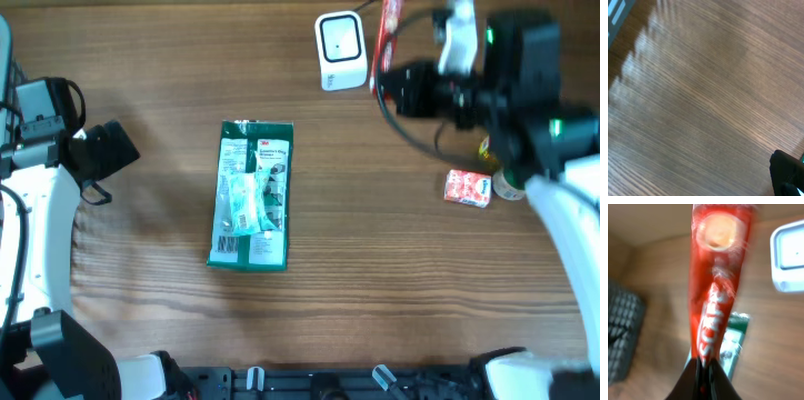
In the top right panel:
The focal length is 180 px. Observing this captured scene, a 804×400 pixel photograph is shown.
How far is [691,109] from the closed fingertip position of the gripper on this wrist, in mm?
148

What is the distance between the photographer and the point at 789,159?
0.083m

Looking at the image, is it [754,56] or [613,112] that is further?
[754,56]

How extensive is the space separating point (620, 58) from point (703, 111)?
133 millimetres

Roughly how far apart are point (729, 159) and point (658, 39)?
7.50 inches

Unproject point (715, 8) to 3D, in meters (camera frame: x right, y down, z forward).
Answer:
(0.012, -0.123, 0.246)

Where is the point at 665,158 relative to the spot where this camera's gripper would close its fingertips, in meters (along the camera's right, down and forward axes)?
(-0.040, 0.049, 0.141)

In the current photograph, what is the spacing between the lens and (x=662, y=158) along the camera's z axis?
23.4 centimetres

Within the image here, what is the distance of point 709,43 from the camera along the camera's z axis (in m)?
0.244

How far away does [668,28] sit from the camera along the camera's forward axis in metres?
0.236

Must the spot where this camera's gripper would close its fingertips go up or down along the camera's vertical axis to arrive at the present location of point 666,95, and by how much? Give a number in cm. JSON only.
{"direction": "up", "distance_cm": 3.8}

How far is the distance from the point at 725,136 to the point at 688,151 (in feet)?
0.179

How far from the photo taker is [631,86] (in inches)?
8.96

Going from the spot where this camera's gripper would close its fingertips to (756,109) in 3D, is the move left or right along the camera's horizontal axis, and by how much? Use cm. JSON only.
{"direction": "right", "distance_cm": 8.3}

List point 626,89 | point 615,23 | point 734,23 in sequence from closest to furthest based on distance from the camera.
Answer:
point 615,23 < point 626,89 < point 734,23

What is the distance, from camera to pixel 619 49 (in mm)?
225

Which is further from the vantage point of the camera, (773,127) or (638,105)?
(773,127)

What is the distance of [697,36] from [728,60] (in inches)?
2.07

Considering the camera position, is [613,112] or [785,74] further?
[785,74]

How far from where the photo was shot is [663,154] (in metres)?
0.234

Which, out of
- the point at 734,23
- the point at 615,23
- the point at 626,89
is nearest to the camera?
the point at 615,23

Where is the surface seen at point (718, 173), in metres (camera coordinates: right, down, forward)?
(0.016, 0.103, 0.246)

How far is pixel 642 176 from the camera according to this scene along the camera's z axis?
229 millimetres

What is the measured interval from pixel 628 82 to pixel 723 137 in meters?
0.150

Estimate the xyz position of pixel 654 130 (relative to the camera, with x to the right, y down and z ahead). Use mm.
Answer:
(-70, 45, 232)

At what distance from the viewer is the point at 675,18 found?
0.237 m

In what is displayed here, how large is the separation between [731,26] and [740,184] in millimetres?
217
